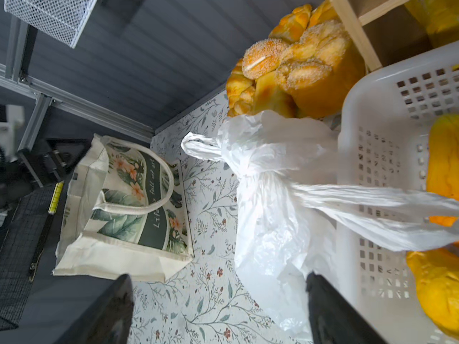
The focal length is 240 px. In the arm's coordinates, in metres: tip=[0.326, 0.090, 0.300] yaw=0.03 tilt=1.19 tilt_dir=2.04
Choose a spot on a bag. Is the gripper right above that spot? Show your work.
Bag: at (125, 233)
Going straight down, the gripper lands at: (397, 294)
Gap right in the image ≈ -0.408 m
Gap up in the image ≈ 0.109 m
Image right, in the arm's axes = (cos(yaw), sin(yaw)) = (cos(0.03), sin(0.03)) = (1.000, 0.030)
Image up, in the arm's axes = (-sin(yaw), cos(yaw)) = (-0.030, 1.000)
Move = gap right × image right + gap up × image up = -0.408 × (1.000, 0.030) + 0.109 × (-0.030, 1.000) = (-0.411, 0.097) m
Goal = tip + move = (0.326, 0.090) + (-0.411, 0.097) = (-0.085, 0.187) m
Length of the move = √((-0.411)² + 0.097²) = 0.422 m
Lined up (within 0.02 m)? 0.422 ≥ 0.02, so no
